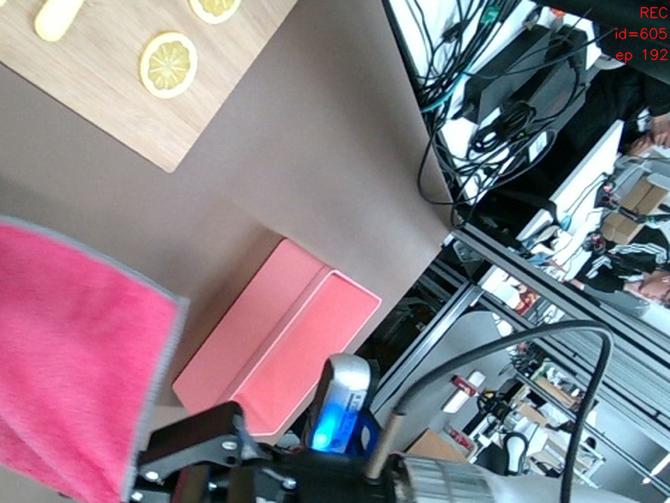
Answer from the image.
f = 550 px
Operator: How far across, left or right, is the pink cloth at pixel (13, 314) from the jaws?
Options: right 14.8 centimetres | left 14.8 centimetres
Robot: left 14.8 centimetres
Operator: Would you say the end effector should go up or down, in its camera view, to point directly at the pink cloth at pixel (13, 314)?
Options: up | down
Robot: up
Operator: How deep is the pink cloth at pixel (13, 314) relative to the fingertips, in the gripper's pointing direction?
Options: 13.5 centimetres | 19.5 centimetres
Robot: 19.5 centimetres
